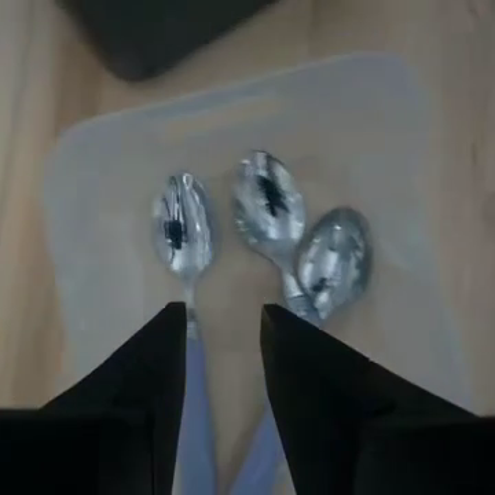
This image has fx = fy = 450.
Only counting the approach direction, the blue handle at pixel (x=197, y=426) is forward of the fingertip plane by 0.068 metres.
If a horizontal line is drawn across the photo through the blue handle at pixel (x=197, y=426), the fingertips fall above it.
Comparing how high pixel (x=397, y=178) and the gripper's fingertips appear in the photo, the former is higher.
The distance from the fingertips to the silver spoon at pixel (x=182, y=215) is 0.109 metres.
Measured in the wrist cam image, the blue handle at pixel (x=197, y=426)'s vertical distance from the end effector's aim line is 0.090 metres down.
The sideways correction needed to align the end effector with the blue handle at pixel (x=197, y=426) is 0.007 metres left.
